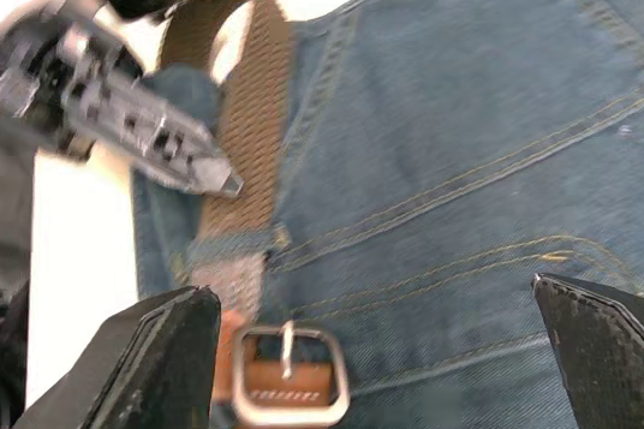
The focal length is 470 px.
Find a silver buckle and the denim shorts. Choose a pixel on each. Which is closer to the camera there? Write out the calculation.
Silver buckle: pixel (254, 415), depth ≈ 15.9 cm
Denim shorts: pixel (502, 123), depth ≈ 24.0 cm
Depths: 15.9 < 24.0
Closer: silver buckle
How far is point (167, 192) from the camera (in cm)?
23.1
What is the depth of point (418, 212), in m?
0.229
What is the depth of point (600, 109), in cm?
23.0
